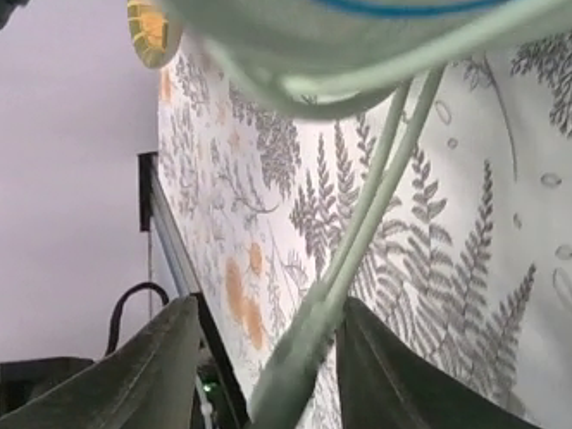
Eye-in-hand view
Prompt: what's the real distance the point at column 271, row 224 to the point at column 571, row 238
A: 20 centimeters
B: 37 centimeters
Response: A

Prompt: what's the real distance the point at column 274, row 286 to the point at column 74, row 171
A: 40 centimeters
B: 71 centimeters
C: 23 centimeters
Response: A

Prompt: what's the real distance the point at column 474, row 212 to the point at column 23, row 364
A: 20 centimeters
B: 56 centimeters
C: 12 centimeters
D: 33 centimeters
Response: D

